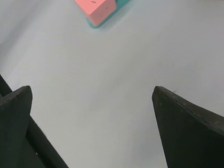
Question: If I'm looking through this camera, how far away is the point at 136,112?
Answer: 415mm

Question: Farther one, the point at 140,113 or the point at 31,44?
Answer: the point at 31,44

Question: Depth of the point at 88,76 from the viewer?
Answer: 470mm

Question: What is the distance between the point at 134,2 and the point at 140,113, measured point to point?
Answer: 249mm

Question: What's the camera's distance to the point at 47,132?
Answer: 450mm

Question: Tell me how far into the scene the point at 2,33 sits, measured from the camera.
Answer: 562mm

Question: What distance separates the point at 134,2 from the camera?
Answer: 476mm

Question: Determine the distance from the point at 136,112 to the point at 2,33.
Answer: 438mm

